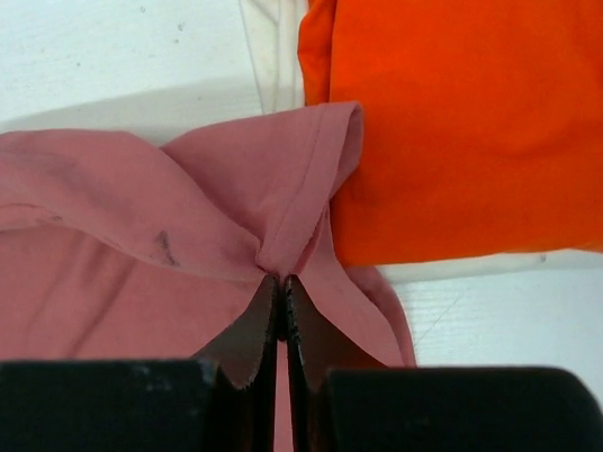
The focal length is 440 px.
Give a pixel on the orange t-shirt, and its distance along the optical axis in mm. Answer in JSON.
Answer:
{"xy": [470, 92], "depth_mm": 218}

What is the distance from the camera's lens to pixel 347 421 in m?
0.032

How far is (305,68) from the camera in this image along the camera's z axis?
233 millimetres

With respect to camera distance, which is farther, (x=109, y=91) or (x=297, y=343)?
(x=109, y=91)

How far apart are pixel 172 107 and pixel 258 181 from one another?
11.7cm

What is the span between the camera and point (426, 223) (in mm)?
219

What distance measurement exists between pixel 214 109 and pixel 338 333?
0.704 feet

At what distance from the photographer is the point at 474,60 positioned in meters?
0.215

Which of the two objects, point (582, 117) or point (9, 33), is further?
point (9, 33)

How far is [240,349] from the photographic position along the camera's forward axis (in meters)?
0.086

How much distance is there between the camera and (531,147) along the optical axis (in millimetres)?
217

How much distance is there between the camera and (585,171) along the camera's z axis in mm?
215

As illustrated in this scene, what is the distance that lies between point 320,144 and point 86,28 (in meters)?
0.194

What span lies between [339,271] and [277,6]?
15.5cm

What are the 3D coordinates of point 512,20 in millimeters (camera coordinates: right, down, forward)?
(100, -98, 211)

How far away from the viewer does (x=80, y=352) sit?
293 millimetres

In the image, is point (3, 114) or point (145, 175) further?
point (3, 114)

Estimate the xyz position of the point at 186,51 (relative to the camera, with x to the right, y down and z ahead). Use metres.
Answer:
(-0.072, -0.110, 0.273)

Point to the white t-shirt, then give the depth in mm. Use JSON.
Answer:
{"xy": [271, 47], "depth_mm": 265}
